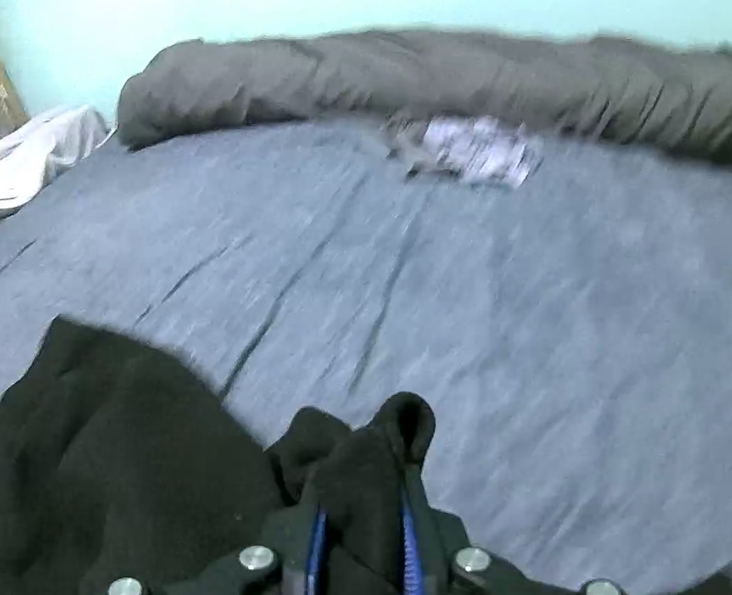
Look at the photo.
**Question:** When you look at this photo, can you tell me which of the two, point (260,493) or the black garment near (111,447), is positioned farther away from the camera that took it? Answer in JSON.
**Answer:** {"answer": "black garment near (111,447)"}

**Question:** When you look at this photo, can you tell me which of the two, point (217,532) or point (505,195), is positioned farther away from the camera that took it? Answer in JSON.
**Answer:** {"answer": "point (505,195)"}

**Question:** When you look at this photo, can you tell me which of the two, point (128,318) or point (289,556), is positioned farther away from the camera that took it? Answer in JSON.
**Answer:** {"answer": "point (128,318)"}

